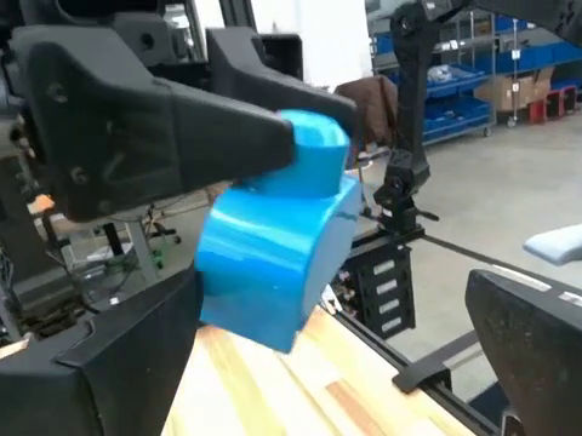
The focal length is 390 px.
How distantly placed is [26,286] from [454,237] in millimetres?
2659

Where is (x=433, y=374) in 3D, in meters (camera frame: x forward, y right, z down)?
(0.412, 0.152, 0.168)

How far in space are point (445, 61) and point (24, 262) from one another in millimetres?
5943

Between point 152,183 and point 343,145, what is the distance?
0.200 ft

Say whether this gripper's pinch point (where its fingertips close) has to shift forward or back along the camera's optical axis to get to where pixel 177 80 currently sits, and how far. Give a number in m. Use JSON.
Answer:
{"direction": "forward", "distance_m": 0.060}

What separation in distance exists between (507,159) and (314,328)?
177.59 inches

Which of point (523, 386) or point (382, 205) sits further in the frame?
point (382, 205)

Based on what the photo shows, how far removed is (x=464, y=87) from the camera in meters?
5.312

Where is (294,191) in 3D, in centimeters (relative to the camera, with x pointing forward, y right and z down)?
(11.1, 0.1, -0.7)

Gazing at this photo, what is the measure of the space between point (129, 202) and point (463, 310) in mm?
2050

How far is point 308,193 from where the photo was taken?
0.365 ft

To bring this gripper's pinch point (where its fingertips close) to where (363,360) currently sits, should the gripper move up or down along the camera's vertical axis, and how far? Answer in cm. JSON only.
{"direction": "down", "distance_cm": 15.2}

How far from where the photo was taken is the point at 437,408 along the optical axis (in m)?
0.380

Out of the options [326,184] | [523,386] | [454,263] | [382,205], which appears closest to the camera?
[523,386]

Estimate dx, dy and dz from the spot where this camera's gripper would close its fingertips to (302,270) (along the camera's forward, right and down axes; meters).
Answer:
(-0.010, -0.011, -0.007)

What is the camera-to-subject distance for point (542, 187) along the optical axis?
10.739 ft

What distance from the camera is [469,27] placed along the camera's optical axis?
5.288 meters

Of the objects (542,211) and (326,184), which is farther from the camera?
(542,211)

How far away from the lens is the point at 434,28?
553mm

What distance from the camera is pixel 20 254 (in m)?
0.503

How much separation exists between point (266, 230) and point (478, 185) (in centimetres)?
397.6

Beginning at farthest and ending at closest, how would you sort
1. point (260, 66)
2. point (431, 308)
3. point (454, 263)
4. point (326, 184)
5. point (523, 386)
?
point (454, 263), point (431, 308), point (260, 66), point (326, 184), point (523, 386)

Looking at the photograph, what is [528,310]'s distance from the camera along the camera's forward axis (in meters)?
0.081

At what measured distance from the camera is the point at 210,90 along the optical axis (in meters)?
0.169

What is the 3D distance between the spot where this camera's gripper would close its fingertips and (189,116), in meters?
0.064

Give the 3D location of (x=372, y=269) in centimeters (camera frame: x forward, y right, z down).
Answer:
(72.1, 15.2, 9.5)

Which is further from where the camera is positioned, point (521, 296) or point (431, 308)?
point (431, 308)
